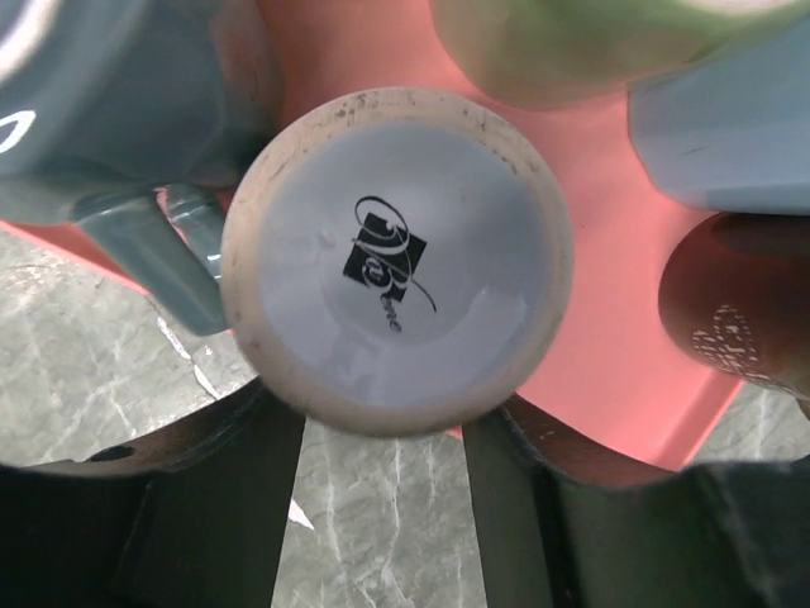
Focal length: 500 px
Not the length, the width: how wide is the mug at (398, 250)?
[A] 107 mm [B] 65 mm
B
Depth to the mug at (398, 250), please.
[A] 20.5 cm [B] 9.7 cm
B
